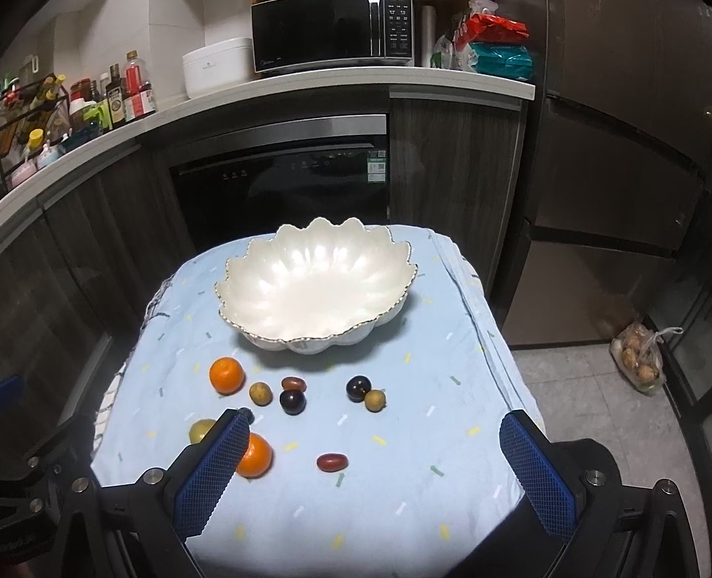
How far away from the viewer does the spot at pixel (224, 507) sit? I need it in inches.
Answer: Around 8.9 inches.
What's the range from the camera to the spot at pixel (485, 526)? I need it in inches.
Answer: Looks like 7.7 inches.
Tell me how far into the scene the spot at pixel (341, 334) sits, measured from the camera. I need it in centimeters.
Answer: I'd say 32.7 centimeters.
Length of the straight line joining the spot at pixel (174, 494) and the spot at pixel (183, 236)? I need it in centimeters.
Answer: I'd say 92.9 centimeters.
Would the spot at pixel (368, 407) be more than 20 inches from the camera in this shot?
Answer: no
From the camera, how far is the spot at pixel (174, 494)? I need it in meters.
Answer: Somewhere near 0.054 meters.
